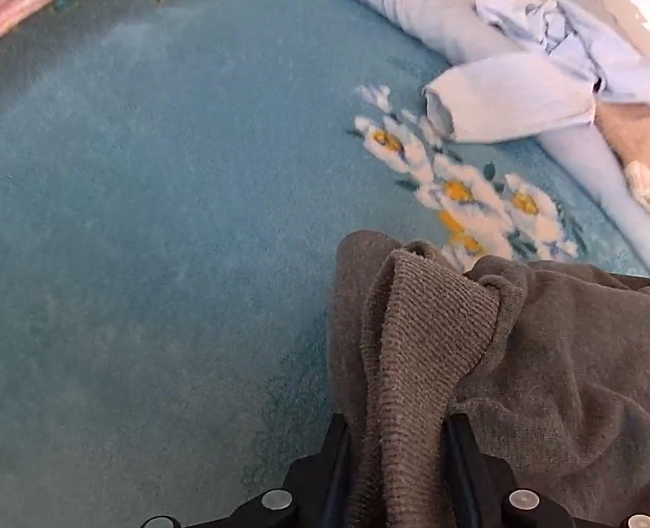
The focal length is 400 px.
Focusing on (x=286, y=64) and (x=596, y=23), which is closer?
(x=286, y=64)

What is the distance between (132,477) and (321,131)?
23.7cm

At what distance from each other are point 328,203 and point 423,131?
0.120m

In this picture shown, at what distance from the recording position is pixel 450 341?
120mm

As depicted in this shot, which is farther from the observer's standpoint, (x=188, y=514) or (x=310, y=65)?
(x=310, y=65)

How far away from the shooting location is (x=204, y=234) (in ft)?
0.684

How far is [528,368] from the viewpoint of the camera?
0.423 ft

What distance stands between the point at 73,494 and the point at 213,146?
0.670 feet

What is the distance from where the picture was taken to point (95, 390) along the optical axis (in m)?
0.158

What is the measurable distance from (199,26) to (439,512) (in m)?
0.347

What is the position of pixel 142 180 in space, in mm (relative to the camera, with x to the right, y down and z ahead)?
(-105, -50, 208)

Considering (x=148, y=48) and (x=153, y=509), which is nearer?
(x=153, y=509)

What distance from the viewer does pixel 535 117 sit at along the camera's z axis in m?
0.322

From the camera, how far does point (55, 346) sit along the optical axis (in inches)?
6.25

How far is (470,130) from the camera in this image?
0.310 metres

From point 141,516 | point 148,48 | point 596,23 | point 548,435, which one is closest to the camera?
point 548,435

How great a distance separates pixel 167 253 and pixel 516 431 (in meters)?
0.180

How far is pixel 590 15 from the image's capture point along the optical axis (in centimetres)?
35.4

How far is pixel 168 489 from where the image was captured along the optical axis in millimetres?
151

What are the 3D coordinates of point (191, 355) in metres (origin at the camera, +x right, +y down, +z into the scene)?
(-0.066, 0.042, 0.181)

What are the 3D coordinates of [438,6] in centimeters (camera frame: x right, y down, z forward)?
(9.9, -26.5, 32.8)

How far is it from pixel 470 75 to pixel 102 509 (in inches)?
16.53

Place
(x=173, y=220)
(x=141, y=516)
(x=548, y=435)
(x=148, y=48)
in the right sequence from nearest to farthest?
(x=548, y=435)
(x=141, y=516)
(x=173, y=220)
(x=148, y=48)
